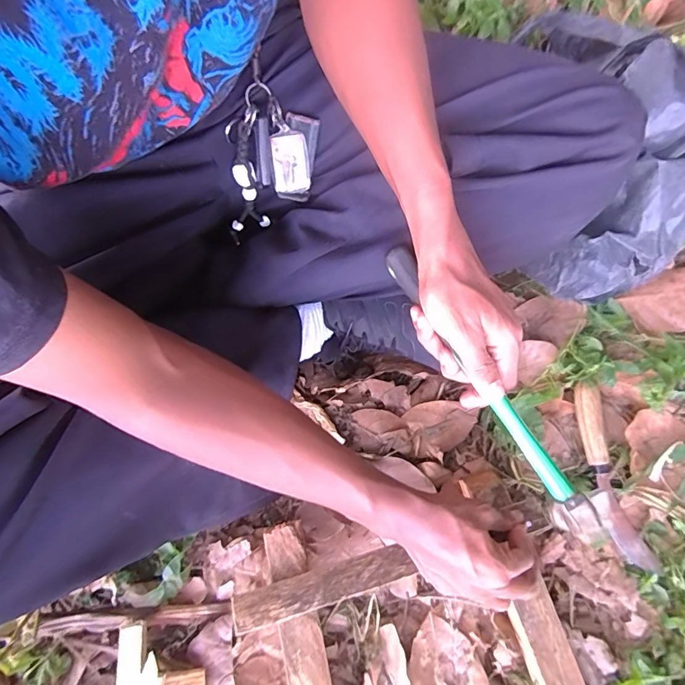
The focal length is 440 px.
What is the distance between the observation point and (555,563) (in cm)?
44.7

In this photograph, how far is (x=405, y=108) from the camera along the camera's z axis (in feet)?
1.024

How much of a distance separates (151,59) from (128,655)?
18.23 inches

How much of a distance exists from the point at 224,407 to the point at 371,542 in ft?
0.828

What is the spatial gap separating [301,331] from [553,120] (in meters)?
0.287

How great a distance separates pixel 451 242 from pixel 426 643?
37.8 centimetres

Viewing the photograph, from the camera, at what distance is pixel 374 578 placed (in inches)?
15.66

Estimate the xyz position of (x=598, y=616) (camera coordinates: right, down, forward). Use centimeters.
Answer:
(26.0, 27.8, 44.2)

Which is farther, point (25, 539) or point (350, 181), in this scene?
point (350, 181)

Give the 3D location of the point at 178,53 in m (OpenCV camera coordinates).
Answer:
(-0.110, -0.194, 0.293)

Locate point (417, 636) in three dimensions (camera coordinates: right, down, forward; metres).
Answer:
(0.073, 0.285, 0.423)

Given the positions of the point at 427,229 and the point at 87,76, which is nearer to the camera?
the point at 87,76

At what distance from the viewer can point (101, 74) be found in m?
0.227

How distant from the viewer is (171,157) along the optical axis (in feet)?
1.265

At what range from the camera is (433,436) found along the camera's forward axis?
49.0cm

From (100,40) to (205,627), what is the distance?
0.466 metres

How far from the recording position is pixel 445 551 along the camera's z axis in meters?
0.358

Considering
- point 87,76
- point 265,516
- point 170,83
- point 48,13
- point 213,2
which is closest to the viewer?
point 48,13

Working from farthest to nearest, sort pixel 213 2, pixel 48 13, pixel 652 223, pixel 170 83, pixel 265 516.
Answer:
1. pixel 265 516
2. pixel 652 223
3. pixel 170 83
4. pixel 213 2
5. pixel 48 13

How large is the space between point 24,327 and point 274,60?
0.342m

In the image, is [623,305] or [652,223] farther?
[623,305]

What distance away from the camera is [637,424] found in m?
0.470

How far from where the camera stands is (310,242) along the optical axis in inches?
15.98
